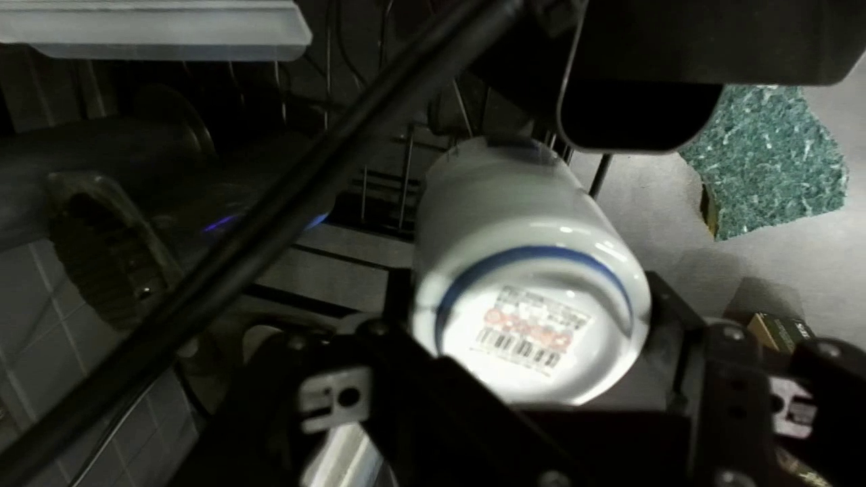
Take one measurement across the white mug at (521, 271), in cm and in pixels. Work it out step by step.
Real span ≈ 6.7 cm
Endpoints: (413, 264), (647, 280)
Span in the image = √((647 - 413)² + (280 - 264)²) = 235 px
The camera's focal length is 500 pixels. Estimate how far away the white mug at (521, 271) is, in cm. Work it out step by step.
Depth = focal length · real span / span in the image = 500 · 6.7 / 235 = 14.3 cm
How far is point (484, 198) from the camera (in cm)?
14.8
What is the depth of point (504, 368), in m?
0.149
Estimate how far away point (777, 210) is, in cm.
29.9
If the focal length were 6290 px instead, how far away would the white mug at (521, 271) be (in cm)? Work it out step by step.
Depth = focal length · real span / span in the image = 6290 · 6.7 / 235 = 179.3 cm
